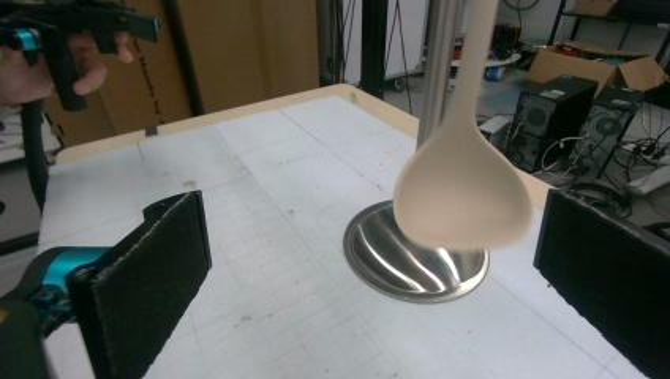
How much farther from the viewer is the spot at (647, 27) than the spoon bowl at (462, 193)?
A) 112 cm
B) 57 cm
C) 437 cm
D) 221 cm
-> D
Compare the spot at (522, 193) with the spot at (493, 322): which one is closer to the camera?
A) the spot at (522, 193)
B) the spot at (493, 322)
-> A
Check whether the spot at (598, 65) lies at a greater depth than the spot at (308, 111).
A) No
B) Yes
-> B
